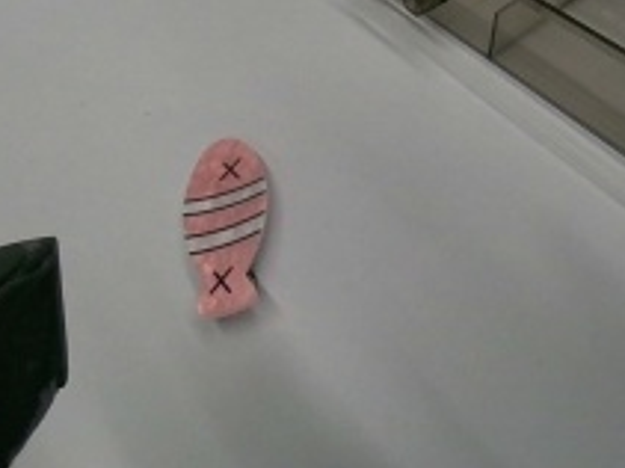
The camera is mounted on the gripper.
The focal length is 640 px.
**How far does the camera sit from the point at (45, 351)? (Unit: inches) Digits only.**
3.2

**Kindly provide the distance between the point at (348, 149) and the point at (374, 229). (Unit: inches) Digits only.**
1.1

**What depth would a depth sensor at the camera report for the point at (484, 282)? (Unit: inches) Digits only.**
6.2

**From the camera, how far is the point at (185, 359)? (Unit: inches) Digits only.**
6.1

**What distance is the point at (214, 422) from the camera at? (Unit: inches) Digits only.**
5.8

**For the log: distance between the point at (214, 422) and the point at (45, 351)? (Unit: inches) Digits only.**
2.8

